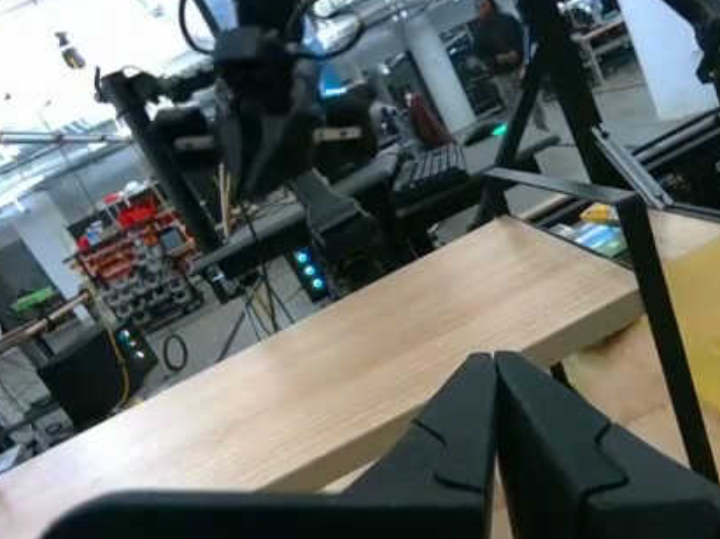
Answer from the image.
1. How far back from point (587,377) is point (426,214) along the optical axis? Answer in a sentence.
My estimate is 68.0 cm.
2. point (58,37) or point (710,221) nearer to camera
Answer in a sentence.
I'd say point (710,221).
3. Estimate the distance from the camera to point (79,179). Tell me briefly.
Around 432.3 cm.
4. Point (614,410) and point (121,0): which one is nearer to the camera? Tell me briefly.
Point (614,410).
5. Checking: how far is point (426,214) from point (614,410)? Tell me briefly.
Looks like 75.2 cm.
